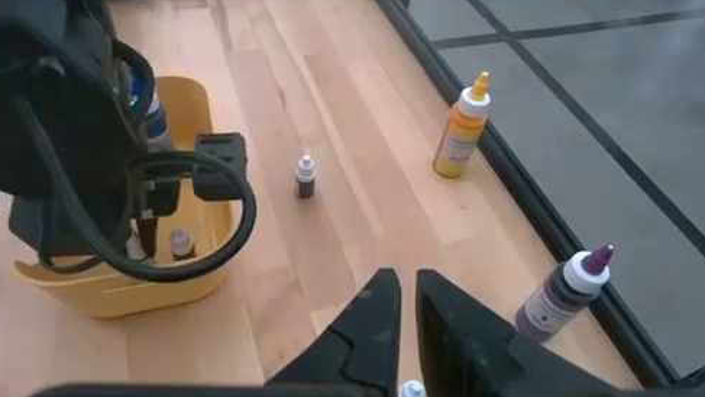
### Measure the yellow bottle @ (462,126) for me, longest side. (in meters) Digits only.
0.11

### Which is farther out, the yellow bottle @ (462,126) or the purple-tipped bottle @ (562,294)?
yellow bottle

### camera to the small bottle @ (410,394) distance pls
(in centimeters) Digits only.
33

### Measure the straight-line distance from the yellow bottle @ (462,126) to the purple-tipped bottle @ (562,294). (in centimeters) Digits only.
18

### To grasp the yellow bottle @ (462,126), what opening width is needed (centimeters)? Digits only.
3

